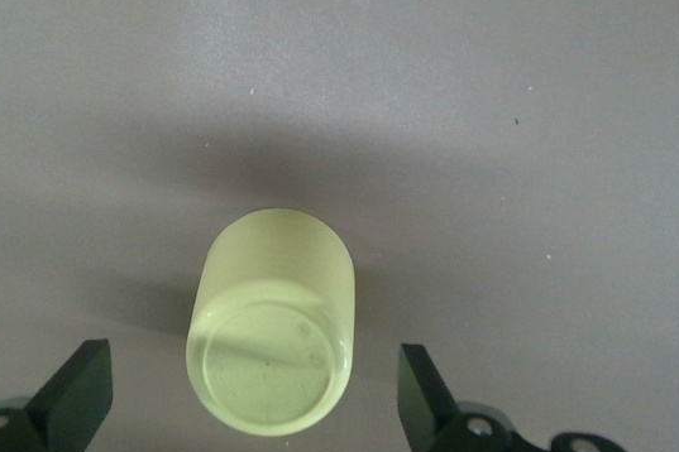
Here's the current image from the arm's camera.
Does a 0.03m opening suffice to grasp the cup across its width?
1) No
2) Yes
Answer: 1
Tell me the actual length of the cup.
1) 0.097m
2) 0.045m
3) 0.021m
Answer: 1
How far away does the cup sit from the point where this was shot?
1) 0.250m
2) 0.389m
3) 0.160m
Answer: 3
